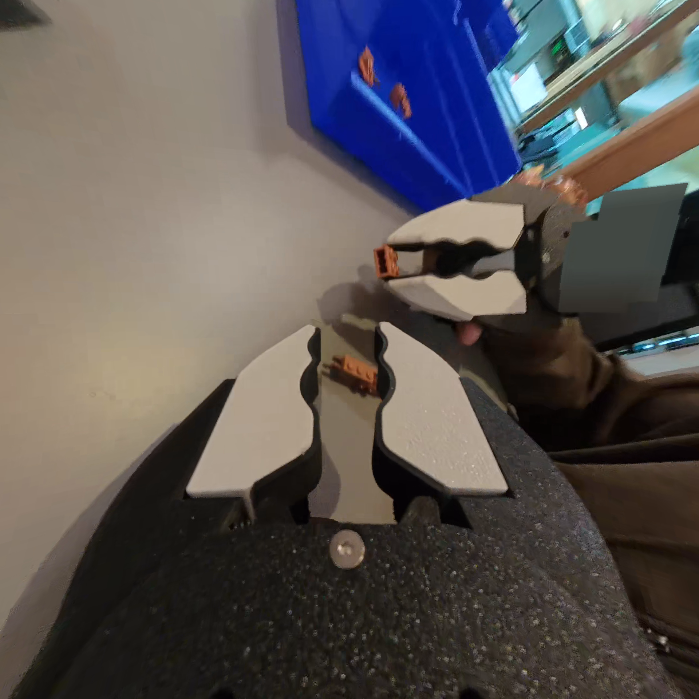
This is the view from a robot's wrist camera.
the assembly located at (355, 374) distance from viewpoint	17.4 centimeters
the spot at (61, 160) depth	11.5 centimeters
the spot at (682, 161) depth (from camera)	347.7 centimeters
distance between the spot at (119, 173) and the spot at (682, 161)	567.6 centimeters
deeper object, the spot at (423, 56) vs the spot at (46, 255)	the spot at (423, 56)
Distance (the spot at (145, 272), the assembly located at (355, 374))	11.3 centimeters
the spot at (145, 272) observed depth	12.4 centimeters
